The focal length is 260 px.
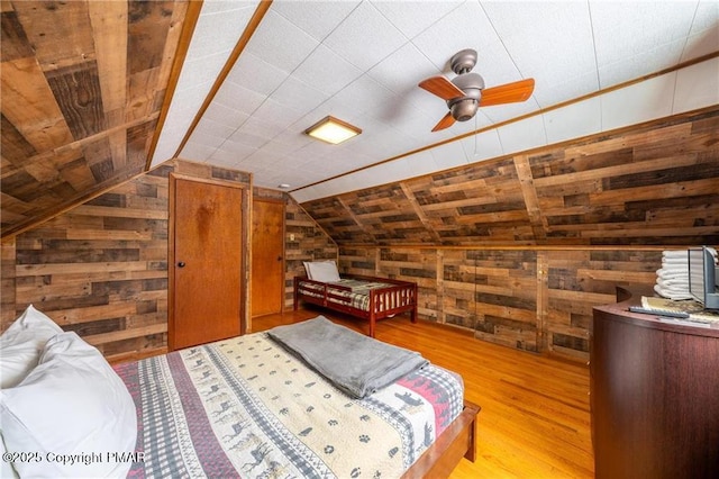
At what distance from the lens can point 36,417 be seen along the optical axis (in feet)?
2.35

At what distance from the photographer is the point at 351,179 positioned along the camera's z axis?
3.69m

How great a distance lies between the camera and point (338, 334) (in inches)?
82.7

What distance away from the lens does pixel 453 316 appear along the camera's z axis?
3828 mm

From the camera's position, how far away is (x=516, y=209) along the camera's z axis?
284 cm

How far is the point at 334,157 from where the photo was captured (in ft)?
9.92

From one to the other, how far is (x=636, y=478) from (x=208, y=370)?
7.30ft

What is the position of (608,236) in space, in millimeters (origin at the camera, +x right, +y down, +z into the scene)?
(2538, -29, 2613)

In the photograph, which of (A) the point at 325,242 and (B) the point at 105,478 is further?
(A) the point at 325,242

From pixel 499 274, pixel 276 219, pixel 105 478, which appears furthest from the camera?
pixel 276 219

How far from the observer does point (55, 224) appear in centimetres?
247

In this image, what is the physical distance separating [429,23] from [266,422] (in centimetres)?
199

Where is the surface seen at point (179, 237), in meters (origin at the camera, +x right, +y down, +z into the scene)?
(-2.19, -0.02, 3.12)

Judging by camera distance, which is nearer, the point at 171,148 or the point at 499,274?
the point at 171,148

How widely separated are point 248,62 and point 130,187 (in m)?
2.38

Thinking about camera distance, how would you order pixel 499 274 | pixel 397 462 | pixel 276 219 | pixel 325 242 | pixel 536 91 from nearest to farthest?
pixel 397 462 < pixel 536 91 < pixel 499 274 < pixel 276 219 < pixel 325 242

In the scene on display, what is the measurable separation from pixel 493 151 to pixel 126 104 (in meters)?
2.73

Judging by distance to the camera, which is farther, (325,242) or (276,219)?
(325,242)

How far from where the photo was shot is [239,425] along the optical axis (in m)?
1.11

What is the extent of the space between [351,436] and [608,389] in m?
1.28

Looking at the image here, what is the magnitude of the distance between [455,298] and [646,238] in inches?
82.3

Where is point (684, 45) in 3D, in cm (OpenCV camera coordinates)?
(170, -101, 134)

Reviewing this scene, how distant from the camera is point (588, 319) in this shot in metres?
2.74
